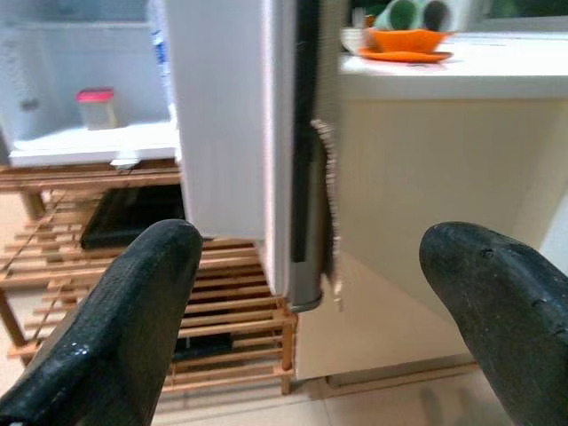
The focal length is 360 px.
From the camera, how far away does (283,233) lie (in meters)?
0.269

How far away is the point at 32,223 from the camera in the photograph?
810mm

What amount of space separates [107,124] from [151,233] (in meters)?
0.677

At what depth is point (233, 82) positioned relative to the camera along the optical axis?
0.234m

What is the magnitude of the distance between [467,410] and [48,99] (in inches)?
44.05

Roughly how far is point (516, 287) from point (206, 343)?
0.922 metres

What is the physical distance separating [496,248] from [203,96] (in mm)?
209

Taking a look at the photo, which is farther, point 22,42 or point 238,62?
point 22,42

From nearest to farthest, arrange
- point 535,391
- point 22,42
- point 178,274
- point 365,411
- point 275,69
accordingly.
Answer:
point 535,391 → point 178,274 → point 275,69 → point 22,42 → point 365,411

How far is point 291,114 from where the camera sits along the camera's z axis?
229 mm

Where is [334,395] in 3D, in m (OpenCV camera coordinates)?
(0.121, 0.455, 0.874)

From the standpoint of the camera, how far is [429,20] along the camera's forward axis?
2.626ft

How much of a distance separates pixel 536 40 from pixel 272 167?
3.051 feet

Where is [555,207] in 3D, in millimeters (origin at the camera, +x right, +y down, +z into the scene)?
(520, -3, 690)

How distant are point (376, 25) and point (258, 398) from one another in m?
0.926

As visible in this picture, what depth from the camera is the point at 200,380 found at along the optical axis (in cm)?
88.9

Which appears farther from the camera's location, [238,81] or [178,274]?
[238,81]

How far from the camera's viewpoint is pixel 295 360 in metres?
0.826

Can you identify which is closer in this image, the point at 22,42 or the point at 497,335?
the point at 497,335

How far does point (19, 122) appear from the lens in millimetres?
609

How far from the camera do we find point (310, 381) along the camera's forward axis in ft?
2.959

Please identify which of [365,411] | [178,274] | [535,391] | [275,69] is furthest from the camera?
[365,411]

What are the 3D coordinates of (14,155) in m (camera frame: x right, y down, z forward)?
(-0.448, -0.088, 0.595)
